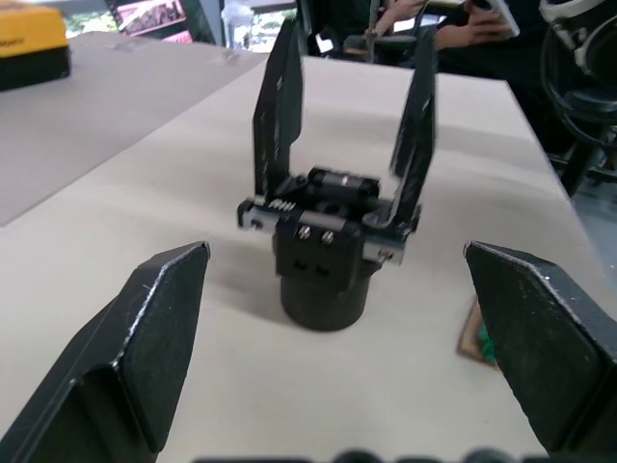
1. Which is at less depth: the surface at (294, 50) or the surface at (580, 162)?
the surface at (294, 50)
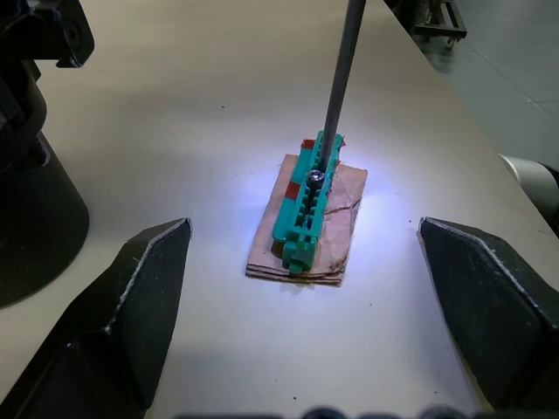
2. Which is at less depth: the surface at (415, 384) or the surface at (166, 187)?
the surface at (415, 384)
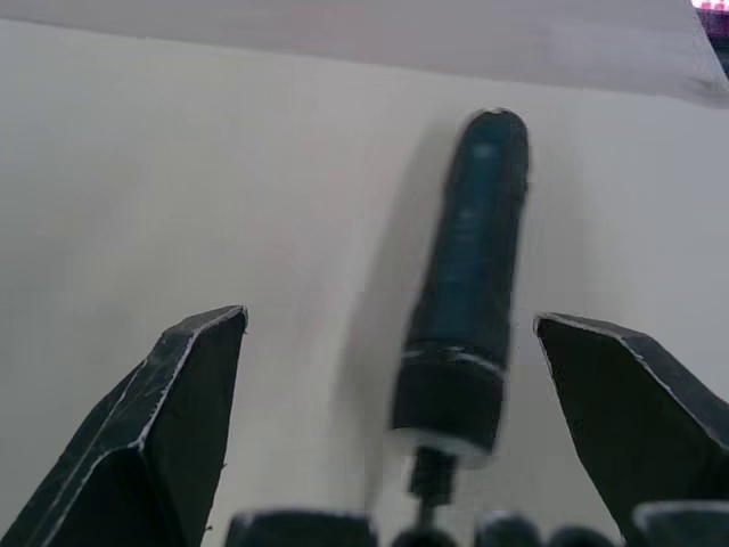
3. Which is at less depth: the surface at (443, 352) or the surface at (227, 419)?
the surface at (227, 419)
